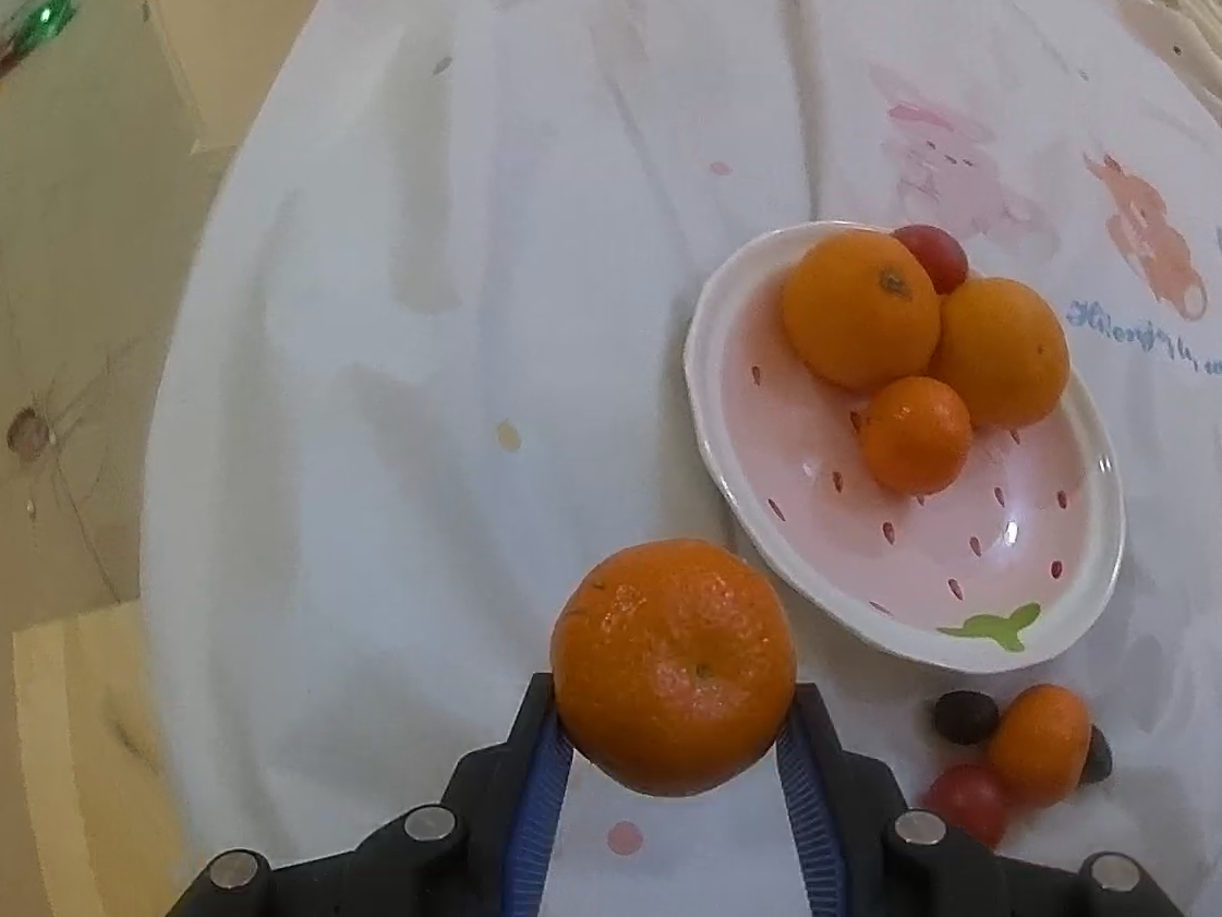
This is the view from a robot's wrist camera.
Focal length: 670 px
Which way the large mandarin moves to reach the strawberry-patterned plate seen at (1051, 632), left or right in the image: right.
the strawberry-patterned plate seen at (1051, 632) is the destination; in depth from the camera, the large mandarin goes farther
